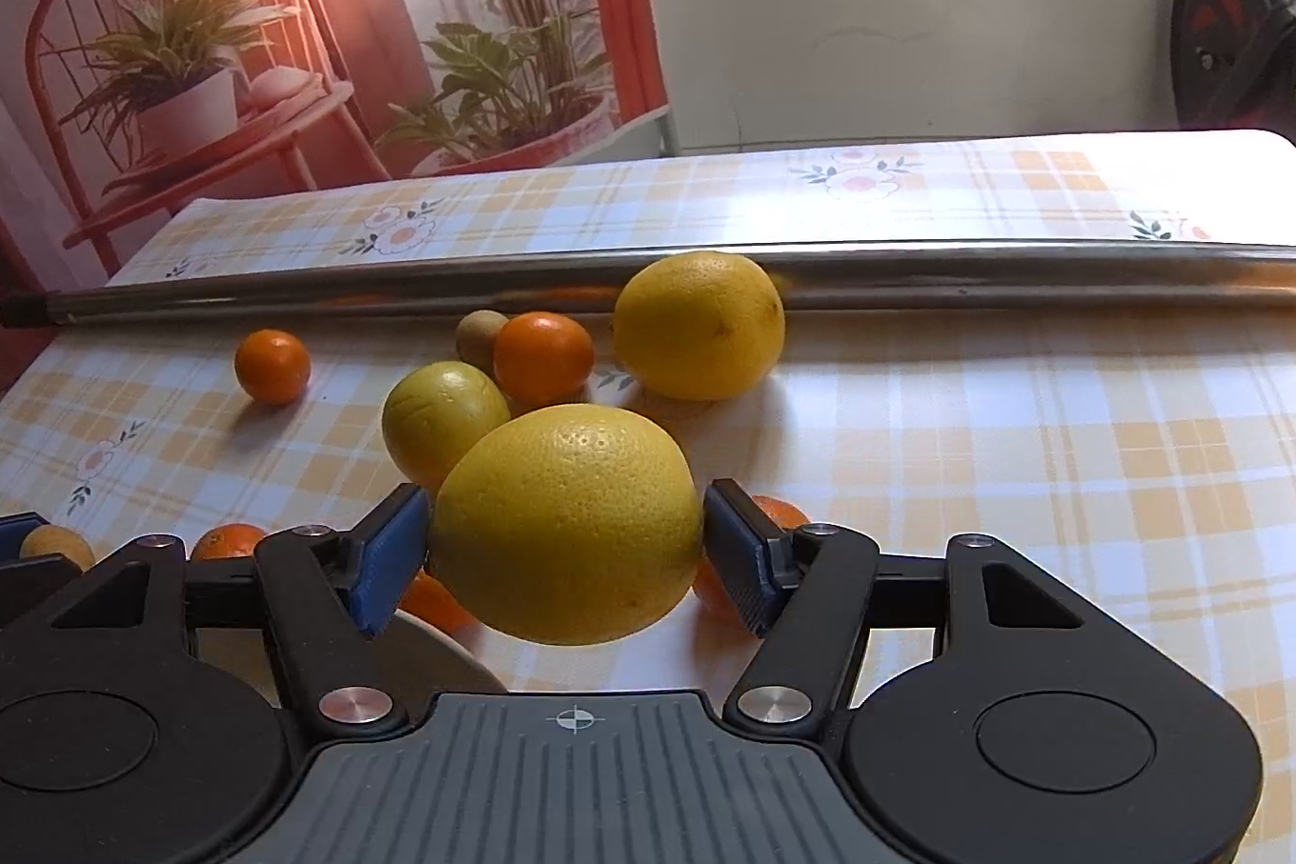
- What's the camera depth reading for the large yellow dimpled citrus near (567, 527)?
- Approx. 4.9 inches.
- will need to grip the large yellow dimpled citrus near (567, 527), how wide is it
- Approx. 2.1 inches.
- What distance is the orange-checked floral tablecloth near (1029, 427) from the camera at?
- Approx. 8.1 inches.
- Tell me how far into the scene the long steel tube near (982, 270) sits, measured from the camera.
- Approx. 9.5 inches.
